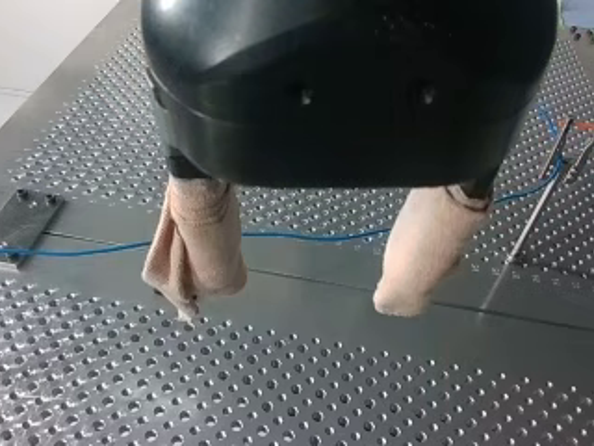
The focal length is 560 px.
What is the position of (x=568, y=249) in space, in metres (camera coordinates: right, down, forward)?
(0.288, 0.029, 0.606)

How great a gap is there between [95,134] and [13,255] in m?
0.21

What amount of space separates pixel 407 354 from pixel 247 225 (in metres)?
0.21

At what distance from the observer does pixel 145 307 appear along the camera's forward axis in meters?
0.49

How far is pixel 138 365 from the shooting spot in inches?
17.74

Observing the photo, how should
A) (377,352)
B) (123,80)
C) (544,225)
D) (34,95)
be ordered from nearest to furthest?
(377,352) < (544,225) < (34,95) < (123,80)

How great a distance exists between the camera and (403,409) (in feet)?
1.47

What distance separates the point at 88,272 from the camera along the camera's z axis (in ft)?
1.69

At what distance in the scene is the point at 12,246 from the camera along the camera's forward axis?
1.720 ft

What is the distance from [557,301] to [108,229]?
0.45 m

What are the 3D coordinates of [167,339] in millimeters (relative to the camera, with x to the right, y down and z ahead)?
(-109, 98, 471)

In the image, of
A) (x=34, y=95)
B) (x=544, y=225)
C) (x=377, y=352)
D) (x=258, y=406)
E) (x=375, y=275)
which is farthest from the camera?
(x=34, y=95)

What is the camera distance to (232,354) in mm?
468

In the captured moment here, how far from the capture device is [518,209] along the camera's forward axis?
649mm

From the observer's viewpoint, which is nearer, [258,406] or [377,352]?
[258,406]

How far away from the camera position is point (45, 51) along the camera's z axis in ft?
5.77

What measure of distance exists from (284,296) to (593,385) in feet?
0.90

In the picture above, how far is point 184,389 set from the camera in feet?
1.44

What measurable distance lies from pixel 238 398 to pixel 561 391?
0.886 feet

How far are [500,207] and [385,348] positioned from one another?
10.04 inches

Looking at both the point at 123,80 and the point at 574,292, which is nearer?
the point at 574,292

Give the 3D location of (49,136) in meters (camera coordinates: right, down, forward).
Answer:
(-0.289, -0.101, 0.657)
